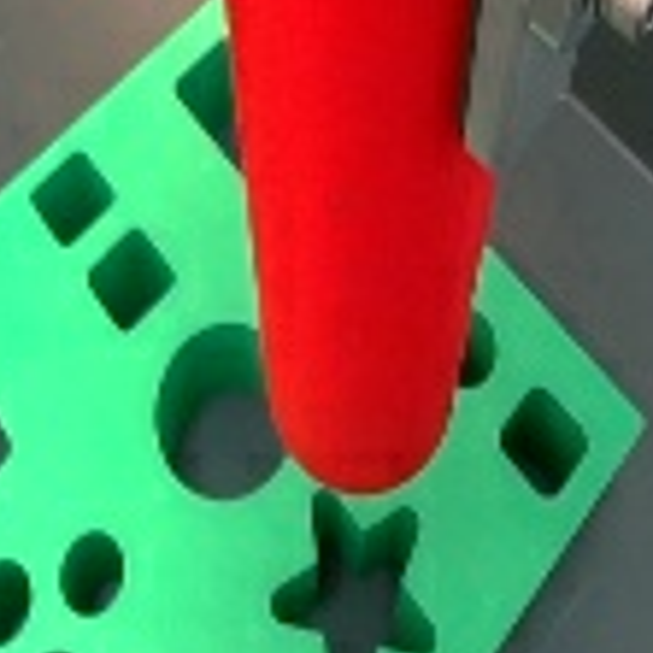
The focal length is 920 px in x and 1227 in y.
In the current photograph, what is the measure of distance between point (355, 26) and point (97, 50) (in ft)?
1.220

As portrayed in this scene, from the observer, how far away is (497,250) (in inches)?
17.00

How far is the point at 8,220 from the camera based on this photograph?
0.375 m

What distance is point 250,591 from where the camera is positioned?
0.329 m

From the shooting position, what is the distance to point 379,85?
12.9cm

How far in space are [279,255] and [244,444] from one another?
0.753 feet

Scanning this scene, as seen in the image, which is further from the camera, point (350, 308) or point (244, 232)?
point (244, 232)

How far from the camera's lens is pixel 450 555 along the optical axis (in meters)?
0.335

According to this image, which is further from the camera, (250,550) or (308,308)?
(250,550)

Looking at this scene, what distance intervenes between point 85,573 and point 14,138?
17.9 cm

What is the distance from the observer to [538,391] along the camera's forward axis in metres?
0.359

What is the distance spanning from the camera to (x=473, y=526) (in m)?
0.339

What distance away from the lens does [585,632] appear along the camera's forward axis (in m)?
0.377

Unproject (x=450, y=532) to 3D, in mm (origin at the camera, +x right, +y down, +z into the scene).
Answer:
(44, 54, 337)

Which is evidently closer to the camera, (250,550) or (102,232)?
(250,550)

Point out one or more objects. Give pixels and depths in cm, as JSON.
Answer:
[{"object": "cylinder", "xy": [355, 67], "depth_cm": 12.7}, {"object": "green block", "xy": [2, 420], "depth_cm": 34.7}]

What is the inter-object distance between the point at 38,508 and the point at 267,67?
9.26 inches

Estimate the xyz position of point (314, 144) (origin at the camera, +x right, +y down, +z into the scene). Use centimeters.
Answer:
(-0.2, -2.1, 14.0)
